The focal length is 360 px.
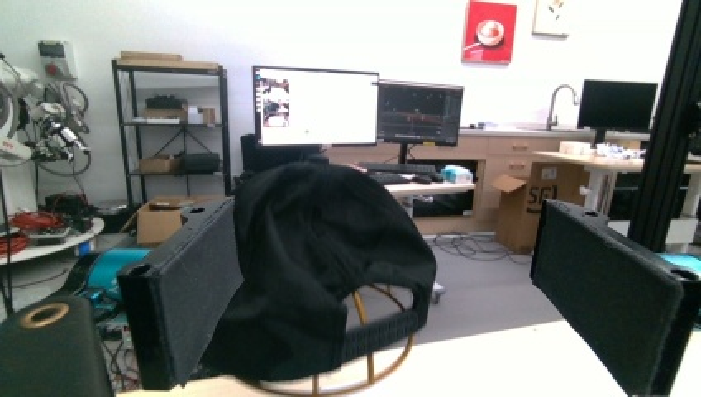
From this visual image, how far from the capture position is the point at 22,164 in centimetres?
220.8

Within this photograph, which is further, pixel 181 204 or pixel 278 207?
pixel 181 204

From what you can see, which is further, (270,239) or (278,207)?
(278,207)

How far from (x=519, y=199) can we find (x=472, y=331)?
4.016 ft

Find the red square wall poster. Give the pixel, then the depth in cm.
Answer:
[490,30], 316.6 cm

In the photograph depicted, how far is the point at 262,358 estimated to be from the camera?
19.4 centimetres

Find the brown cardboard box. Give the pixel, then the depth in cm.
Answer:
[529,202], 245.2 cm

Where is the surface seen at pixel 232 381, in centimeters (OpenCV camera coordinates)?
(-15.3, 23.7, 46.2)

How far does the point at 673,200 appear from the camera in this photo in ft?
3.903

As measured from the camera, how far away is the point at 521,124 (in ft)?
11.174

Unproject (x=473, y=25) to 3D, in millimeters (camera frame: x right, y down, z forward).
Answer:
(1077, -1514, 3130)

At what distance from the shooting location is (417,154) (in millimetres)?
2711

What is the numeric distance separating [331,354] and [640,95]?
3359 millimetres

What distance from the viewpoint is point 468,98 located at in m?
3.247

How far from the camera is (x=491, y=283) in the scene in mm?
2101

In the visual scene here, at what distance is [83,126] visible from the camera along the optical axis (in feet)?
8.124

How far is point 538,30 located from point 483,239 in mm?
2000

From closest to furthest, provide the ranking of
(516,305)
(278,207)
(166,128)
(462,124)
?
(278,207), (516,305), (166,128), (462,124)

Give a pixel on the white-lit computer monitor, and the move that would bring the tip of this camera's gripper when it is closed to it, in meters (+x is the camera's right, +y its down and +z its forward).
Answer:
(316,105), offset (-0.172, -0.449, 1.586)

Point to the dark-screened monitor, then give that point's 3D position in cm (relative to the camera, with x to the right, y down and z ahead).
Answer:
(420,114), at (37.6, -44.9, 193.1)

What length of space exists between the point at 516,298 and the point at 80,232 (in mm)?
2703
